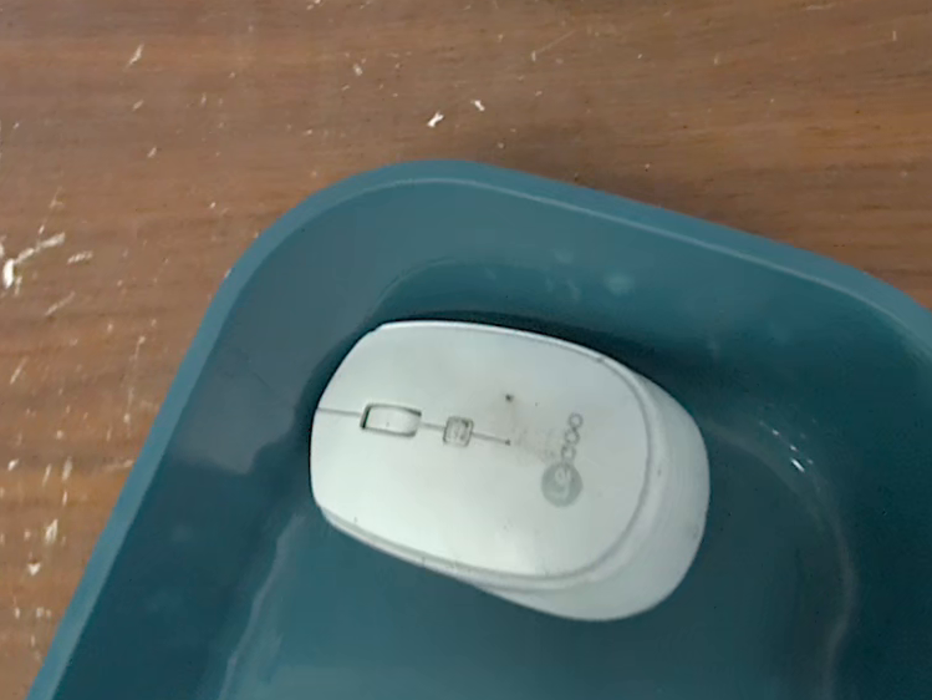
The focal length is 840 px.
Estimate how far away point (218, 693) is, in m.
0.212
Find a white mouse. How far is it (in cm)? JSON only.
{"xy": [504, 457], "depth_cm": 19.1}
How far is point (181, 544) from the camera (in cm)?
18.5
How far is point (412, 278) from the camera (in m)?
0.207
